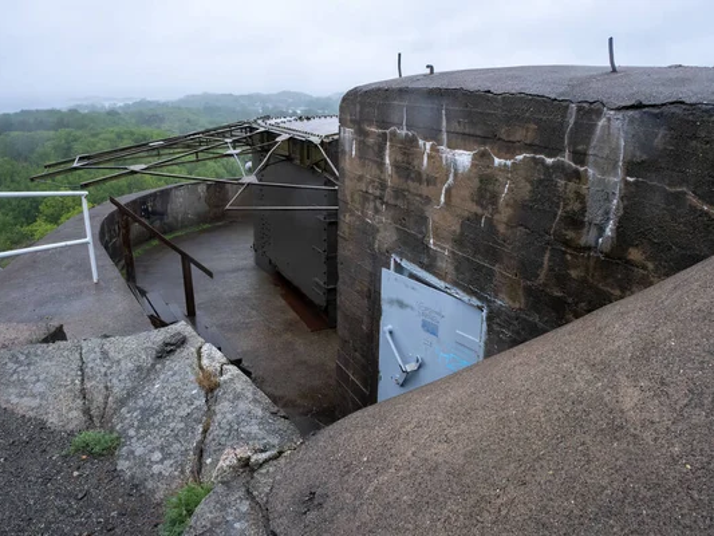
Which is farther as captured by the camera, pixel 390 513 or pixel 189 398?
pixel 189 398

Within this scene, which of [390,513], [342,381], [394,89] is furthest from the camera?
[342,381]

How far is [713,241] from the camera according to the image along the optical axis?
2252mm

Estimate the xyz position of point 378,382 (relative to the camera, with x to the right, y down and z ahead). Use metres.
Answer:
(0.19, 1.01, 4.73)

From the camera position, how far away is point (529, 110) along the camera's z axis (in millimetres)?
2865

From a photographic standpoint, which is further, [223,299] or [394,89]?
[223,299]

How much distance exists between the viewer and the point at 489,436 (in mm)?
1539

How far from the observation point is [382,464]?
1693 mm

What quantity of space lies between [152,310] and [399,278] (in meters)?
4.02

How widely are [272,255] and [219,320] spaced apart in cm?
183

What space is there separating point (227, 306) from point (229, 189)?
5.94 m

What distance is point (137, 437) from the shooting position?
2327 millimetres

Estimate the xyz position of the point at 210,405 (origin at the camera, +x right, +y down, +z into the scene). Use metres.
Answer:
(-0.66, 0.62, 2.41)

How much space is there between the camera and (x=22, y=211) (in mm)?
24380

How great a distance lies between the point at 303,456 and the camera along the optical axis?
6.57 ft

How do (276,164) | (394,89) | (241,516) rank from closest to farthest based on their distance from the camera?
(241,516) < (394,89) < (276,164)

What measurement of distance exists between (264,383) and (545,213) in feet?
15.6

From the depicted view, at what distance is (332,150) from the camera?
282 inches

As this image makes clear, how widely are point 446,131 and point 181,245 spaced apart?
31.9 ft

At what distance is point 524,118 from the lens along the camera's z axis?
291 cm

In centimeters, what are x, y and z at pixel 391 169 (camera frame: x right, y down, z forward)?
(27, -75, 409)

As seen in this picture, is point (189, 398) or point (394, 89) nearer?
point (189, 398)

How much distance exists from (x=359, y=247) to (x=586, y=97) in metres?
2.47
